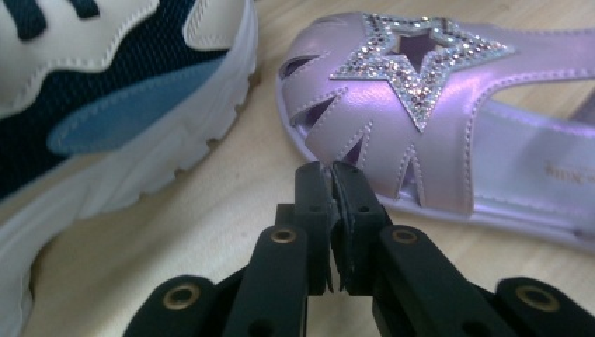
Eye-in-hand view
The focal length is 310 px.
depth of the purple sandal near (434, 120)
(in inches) 3.5 in or so.
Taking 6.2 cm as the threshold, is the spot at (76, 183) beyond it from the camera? Yep
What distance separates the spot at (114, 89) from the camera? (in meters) That's 0.084 m.
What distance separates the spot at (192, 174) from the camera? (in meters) 0.126 m.
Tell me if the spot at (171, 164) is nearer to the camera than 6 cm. Nope
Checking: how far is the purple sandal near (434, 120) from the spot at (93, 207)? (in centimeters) About 11.7 cm, straight-line.
